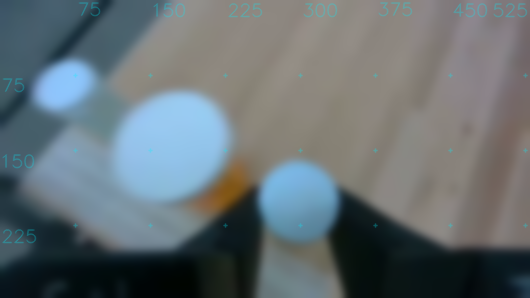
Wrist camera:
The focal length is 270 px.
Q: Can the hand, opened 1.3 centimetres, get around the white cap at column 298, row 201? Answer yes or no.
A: No
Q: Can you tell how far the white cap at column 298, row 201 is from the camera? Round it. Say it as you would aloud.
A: Eight centimetres
